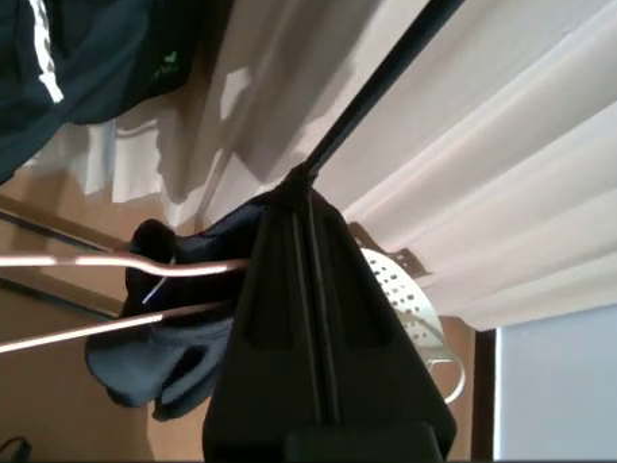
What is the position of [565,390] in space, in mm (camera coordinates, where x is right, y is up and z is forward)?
(676, -423, 1214)

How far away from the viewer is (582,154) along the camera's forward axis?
742mm

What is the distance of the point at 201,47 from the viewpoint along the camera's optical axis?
2.209 ft

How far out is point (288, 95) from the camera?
0.772m

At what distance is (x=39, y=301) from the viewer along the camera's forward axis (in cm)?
105.7

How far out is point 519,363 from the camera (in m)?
1.370

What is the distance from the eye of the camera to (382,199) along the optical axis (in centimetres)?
100.3

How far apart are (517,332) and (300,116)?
1.063 m

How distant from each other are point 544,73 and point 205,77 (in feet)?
1.670

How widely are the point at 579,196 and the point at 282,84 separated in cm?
57.9

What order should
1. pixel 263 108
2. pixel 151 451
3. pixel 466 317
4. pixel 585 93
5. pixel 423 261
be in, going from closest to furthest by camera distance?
pixel 585 93 < pixel 263 108 < pixel 151 451 < pixel 423 261 < pixel 466 317

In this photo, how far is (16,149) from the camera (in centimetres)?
47.8

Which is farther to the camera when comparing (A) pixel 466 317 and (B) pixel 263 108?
(A) pixel 466 317

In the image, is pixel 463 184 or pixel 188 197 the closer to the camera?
pixel 463 184

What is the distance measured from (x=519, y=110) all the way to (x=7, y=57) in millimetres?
676

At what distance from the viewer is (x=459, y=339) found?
5.031ft

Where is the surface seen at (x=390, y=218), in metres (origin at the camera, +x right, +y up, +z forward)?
(0.194, 0.033, 1.071)

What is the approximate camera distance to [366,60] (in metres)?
0.637

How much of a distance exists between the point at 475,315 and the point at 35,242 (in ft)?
4.458

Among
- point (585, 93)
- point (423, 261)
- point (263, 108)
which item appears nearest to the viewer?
point (585, 93)

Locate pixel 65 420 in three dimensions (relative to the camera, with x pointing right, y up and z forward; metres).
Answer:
(-0.579, -0.451, 0.976)

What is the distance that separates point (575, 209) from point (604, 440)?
1.969 ft

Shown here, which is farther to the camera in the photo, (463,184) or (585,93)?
(463,184)
